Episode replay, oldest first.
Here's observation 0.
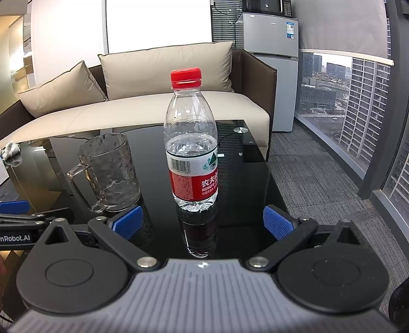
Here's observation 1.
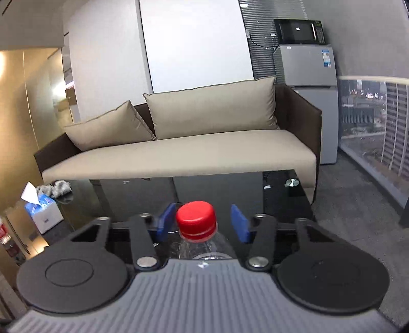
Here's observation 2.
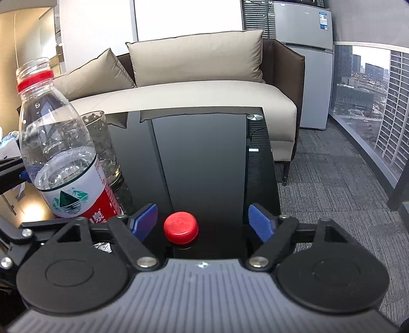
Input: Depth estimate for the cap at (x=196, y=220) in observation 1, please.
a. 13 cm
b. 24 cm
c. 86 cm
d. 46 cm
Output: a
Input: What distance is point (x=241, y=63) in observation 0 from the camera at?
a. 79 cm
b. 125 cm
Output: b
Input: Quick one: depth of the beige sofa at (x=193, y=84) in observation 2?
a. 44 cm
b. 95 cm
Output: b
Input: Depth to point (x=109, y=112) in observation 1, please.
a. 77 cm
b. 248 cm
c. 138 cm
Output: c
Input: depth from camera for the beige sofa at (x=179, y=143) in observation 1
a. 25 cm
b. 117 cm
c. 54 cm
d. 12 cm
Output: b
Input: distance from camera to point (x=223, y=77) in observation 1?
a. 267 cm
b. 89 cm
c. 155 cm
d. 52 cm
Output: c
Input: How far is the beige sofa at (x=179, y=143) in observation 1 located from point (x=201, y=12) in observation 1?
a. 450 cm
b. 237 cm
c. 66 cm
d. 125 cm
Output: d
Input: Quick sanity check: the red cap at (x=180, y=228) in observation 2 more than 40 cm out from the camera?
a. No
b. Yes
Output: a
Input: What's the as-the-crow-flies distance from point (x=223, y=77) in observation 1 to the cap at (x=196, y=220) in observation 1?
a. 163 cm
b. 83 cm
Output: a
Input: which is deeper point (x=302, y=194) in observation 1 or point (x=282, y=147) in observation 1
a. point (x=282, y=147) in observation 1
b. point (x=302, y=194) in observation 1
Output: a
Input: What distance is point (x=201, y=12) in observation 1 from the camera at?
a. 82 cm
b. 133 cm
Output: b
